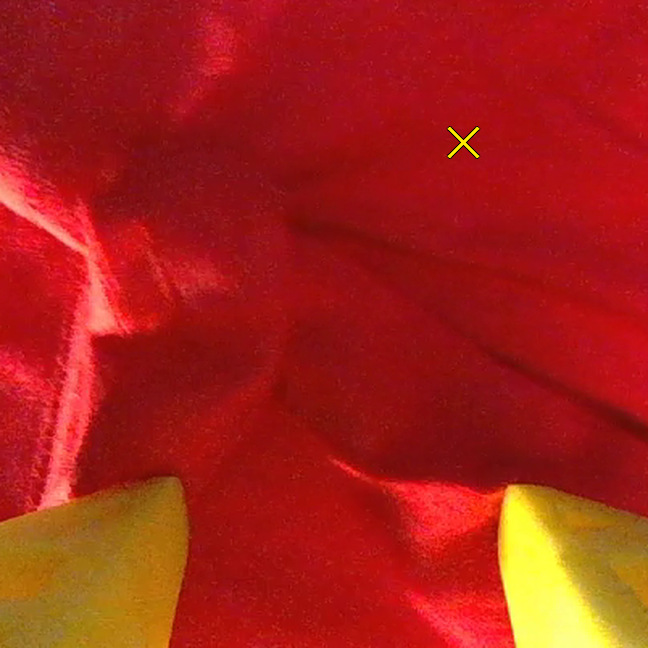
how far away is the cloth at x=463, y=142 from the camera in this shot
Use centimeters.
9.9
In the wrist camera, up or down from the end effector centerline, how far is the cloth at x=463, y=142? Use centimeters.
4.8 up
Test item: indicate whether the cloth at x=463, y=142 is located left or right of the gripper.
right
